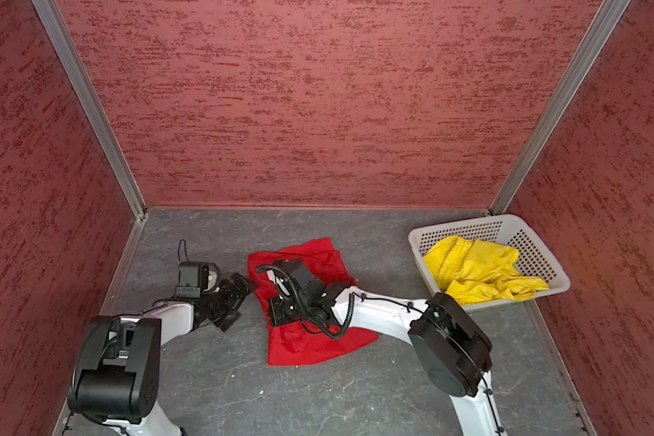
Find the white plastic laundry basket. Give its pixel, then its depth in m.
(534, 257), 1.038 m
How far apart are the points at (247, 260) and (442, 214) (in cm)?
65.6
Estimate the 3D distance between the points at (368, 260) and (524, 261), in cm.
43.7
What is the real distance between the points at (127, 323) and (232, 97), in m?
0.66
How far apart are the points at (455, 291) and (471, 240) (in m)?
0.25
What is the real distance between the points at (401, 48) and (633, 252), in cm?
66.0
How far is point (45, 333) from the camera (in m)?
0.82
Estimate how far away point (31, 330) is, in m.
0.78
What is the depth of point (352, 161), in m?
1.13
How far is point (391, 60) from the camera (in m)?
0.89
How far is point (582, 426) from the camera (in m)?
0.84
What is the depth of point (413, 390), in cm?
86.8
